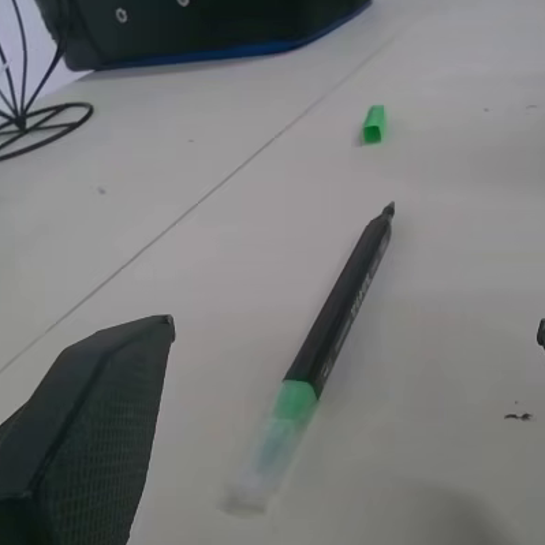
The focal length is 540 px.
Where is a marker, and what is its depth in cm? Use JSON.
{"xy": [257, 482], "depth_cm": 13.8}
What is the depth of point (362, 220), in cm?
22.9
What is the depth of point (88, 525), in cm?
6.5
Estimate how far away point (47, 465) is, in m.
0.058
